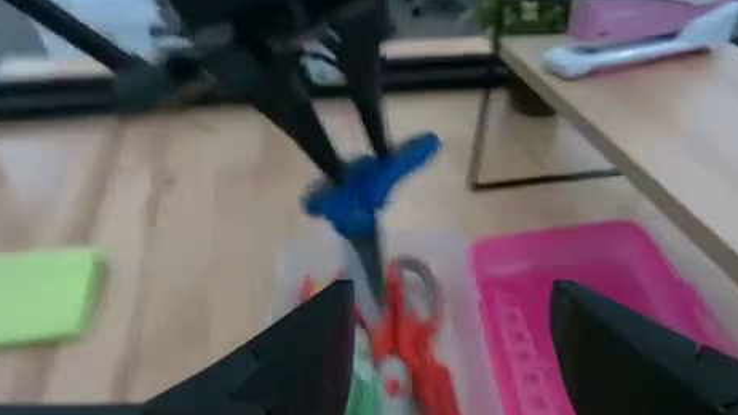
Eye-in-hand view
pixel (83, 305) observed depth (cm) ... 37
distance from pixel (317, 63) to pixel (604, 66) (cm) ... 38
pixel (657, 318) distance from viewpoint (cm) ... 34
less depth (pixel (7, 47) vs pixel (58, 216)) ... pixel (58, 216)
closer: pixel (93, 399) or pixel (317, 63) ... pixel (93, 399)
